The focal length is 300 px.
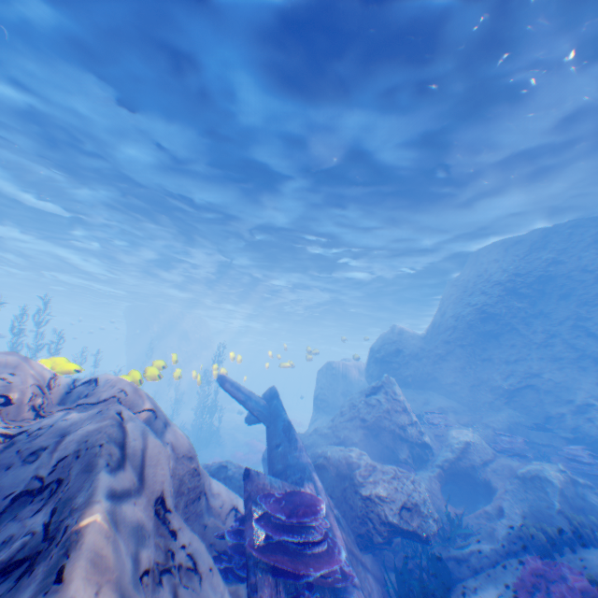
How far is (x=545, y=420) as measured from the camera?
41.4 feet

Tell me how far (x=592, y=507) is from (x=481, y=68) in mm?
12563

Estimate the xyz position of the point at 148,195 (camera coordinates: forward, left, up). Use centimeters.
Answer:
(1501, 757, 518)

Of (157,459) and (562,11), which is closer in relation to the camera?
(157,459)

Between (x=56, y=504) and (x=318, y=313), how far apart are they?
106ft

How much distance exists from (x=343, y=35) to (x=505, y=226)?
11.8 meters

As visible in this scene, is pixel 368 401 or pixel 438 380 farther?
pixel 438 380

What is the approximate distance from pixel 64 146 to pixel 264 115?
28.6ft

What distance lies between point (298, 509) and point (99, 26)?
39.9 ft

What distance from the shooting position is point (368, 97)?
29.1 feet

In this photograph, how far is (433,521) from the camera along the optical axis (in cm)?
682

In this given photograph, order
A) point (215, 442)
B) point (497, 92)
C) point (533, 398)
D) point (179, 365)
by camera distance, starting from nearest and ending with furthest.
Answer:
1. point (497, 92)
2. point (533, 398)
3. point (215, 442)
4. point (179, 365)

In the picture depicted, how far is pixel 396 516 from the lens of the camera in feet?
22.6

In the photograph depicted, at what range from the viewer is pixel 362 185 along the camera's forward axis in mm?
12680

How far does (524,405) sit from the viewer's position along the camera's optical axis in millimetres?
13242

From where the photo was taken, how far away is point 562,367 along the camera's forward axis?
13094 millimetres

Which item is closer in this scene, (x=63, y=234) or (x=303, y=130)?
(x=303, y=130)

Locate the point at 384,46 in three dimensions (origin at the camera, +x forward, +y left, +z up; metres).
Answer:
(7.54, -2.15, 6.37)

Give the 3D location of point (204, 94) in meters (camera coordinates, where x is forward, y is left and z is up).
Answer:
(9.33, 2.96, 6.37)

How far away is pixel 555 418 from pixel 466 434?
430 centimetres

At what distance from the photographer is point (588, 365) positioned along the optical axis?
1273 centimetres

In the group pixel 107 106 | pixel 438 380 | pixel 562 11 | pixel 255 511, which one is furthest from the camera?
pixel 438 380

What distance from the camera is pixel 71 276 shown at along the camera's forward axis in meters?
30.2
